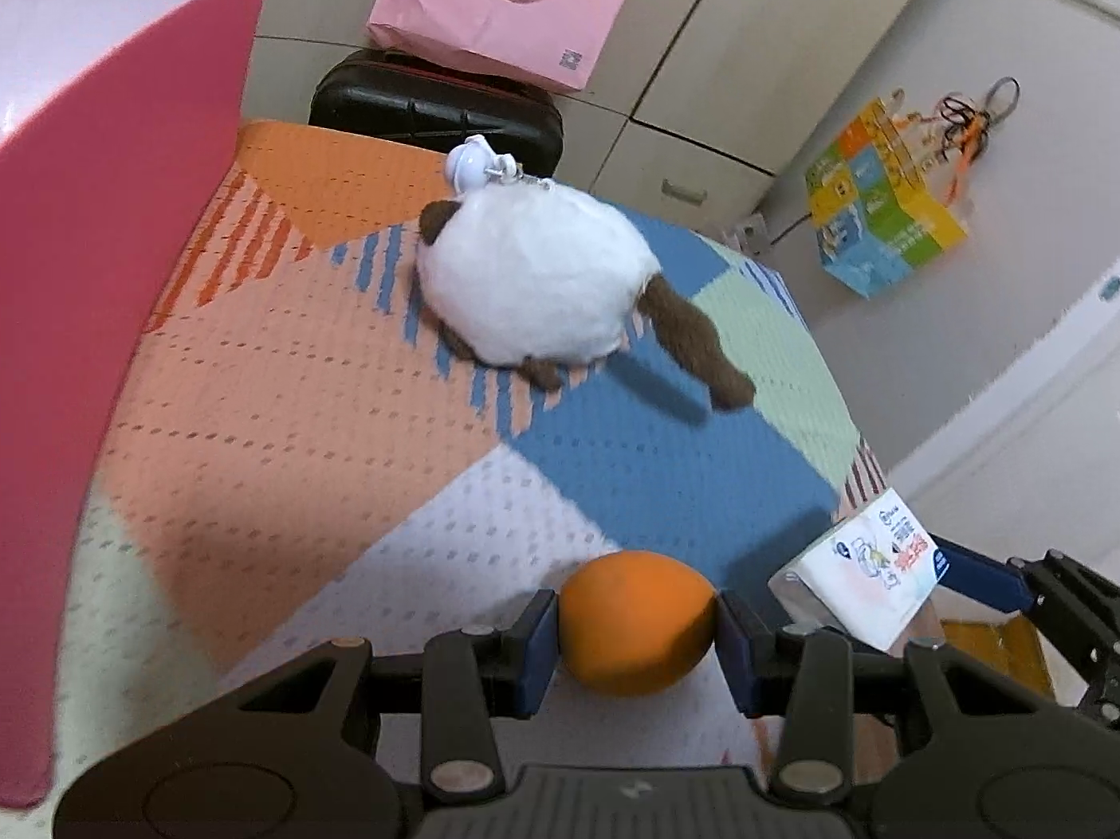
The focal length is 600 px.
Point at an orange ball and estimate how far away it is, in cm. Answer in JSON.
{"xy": [636, 615], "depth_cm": 13.9}
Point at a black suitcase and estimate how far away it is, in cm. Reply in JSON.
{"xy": [397, 97], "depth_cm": 59.7}
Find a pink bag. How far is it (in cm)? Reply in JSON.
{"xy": [544, 36], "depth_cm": 62.4}
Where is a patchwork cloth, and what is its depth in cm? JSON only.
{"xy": [304, 475], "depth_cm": 15.9}
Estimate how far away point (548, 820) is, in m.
0.051
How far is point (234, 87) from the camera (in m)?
0.169
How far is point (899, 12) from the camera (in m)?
0.764
